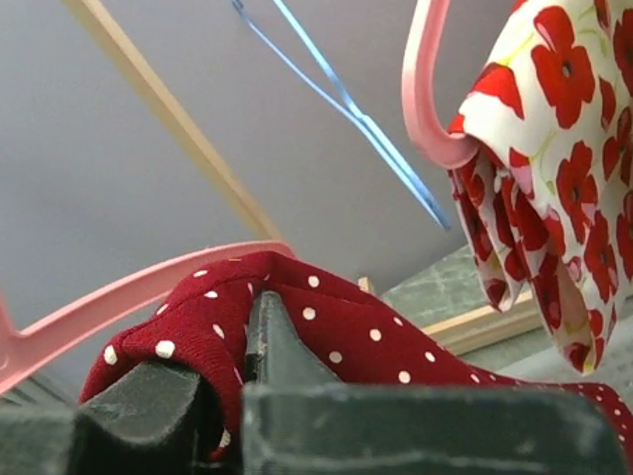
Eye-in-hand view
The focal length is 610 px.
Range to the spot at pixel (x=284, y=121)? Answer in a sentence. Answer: From the viewpoint of this photo, the spot at pixel (x=284, y=121) is 63.1 cm away.
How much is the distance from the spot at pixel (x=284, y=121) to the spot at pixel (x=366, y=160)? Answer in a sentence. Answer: The distance of the spot at pixel (x=284, y=121) from the spot at pixel (x=366, y=160) is about 10.5 cm.
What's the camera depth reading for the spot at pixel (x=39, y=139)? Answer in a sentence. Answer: The z-distance from the camera to the spot at pixel (x=39, y=139) is 58.1 cm.
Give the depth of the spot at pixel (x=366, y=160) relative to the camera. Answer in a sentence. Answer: The camera sees the spot at pixel (x=366, y=160) at a depth of 67.7 cm.
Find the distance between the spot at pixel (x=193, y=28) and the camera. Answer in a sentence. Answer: The distance from the camera to the spot at pixel (x=193, y=28) is 56.1 cm.
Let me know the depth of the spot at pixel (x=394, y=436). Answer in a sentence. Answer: From the viewpoint of this photo, the spot at pixel (x=394, y=436) is 3.3 cm away.
